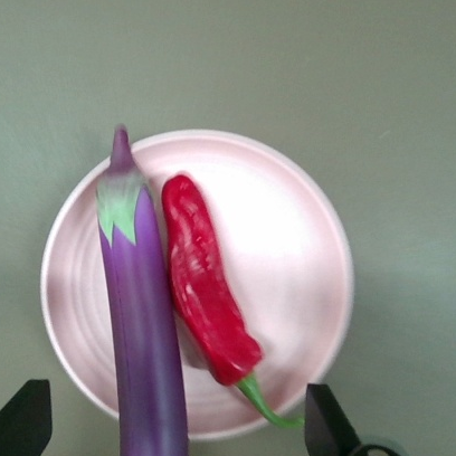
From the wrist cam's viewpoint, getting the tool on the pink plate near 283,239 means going up.
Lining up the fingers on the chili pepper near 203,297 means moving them 0.9 cm right and 1.9 cm up.
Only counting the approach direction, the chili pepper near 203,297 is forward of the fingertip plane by 10.9 cm.
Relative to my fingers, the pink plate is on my right.
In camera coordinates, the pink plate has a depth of 29.7 cm.
